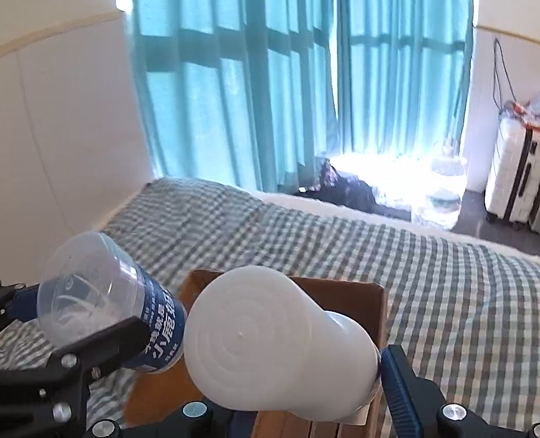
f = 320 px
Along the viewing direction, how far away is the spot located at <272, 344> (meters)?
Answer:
0.06
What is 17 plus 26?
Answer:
17 plus 26 is 43.
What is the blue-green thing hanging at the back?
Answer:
It is a set of curtains.
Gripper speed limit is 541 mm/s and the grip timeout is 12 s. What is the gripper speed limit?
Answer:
The gripper speed limit is 541 mm/s.
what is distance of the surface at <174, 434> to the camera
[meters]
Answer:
0.06
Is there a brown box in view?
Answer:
Yes, there is a brown box in view.
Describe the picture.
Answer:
A black gripper holds a smooth white rounded object above an open brown box on a checked bed cover, with a clear container with a blue label at the left and blue-green curtains behind.
